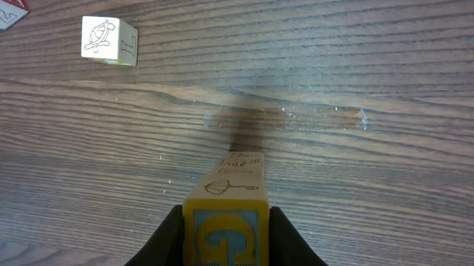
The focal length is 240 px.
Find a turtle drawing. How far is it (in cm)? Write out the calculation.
Location: (98, 39)
Opposite edges: (93, 51), (108, 21)
Span in pixels = √((108 − 93)² + (51 − 21)²) = 34 px
Physical span ≈ 2.5 cm
Depth = focal length × physical span / span in pixels = 240 × 2.5 / 34 = 17.6 cm
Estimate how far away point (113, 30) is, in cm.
17.7
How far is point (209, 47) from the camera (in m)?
0.199
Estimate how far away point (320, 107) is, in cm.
19.2
